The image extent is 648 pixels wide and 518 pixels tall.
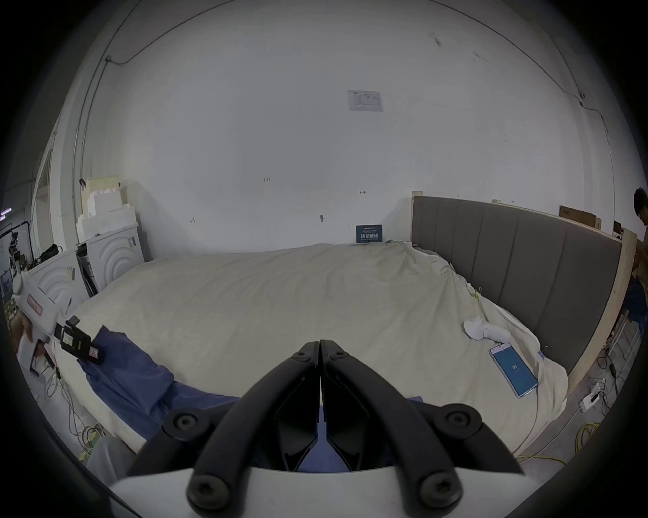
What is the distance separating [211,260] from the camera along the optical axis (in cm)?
105.7

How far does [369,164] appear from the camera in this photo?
1104mm

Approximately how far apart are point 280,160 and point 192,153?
0.710 m

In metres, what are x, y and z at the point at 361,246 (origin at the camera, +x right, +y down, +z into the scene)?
(0.224, -0.080, 1.133)

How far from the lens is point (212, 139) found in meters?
1.025

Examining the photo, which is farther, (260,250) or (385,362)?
(260,250)

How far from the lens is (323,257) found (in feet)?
3.274

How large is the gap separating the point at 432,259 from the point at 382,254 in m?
0.262

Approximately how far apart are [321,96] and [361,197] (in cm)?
74.1

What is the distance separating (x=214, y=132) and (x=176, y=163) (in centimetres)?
40.9

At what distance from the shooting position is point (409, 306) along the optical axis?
510 millimetres

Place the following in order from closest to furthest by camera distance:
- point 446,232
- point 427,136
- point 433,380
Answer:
point 433,380, point 446,232, point 427,136

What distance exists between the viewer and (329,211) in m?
1.207

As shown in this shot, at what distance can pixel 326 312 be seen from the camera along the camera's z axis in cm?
53.6

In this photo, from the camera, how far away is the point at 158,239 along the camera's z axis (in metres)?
1.267

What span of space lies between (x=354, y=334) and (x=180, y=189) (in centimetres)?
153.9

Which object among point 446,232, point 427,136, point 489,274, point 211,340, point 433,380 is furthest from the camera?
point 427,136

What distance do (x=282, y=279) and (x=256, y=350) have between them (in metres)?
0.377

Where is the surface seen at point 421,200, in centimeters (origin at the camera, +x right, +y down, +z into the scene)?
(54.8, -33.7, 96.7)

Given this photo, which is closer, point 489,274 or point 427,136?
point 489,274

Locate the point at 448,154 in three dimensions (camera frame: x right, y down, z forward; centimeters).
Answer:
(88.2, -74.4, 104.6)

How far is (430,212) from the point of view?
2.821 ft

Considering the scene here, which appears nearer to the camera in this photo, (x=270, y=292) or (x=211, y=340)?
(x=211, y=340)
